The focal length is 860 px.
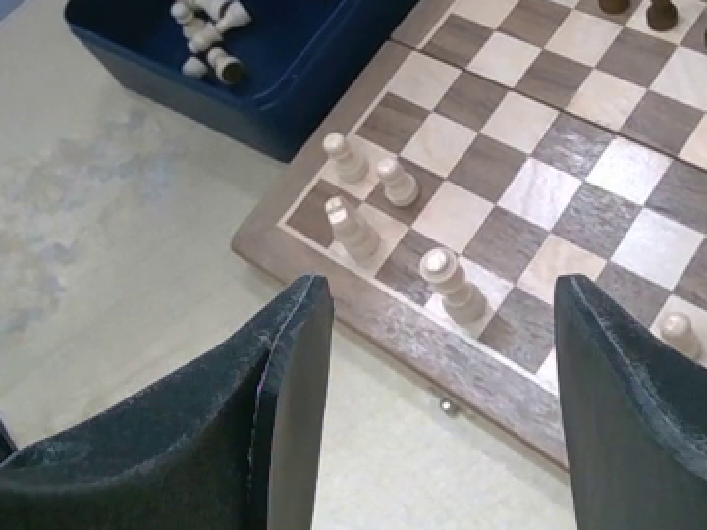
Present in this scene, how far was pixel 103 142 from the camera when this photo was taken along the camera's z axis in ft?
1.81

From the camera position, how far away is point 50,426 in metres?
0.47

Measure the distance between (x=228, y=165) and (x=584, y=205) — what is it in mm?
218

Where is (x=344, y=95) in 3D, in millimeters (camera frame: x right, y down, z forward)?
(-4, -92, 459)

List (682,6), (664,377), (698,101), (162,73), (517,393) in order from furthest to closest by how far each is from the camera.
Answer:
(162,73)
(682,6)
(698,101)
(517,393)
(664,377)

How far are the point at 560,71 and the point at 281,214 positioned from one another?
0.16 m

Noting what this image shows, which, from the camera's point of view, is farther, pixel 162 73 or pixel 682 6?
pixel 162 73

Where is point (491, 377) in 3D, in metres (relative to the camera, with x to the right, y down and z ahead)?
(0.059, 0.047, 0.362)

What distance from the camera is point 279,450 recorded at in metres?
0.10

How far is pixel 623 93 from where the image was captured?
0.40 meters

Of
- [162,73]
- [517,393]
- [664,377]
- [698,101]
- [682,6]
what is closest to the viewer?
[664,377]

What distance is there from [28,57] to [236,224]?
9.73 inches

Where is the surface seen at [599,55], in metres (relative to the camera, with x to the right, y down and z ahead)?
(0.124, -0.105, 0.411)

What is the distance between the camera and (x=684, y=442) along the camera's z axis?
2.95 inches

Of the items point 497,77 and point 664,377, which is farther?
point 497,77

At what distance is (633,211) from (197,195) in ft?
0.83

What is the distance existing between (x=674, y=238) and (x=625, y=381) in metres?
0.28

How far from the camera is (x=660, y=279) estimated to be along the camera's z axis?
1.151 ft

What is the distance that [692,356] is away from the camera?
333 mm

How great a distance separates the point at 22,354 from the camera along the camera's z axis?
50.0 centimetres

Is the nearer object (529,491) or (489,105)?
(529,491)

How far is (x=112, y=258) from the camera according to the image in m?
0.51

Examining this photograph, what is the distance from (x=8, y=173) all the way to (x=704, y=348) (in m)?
0.44
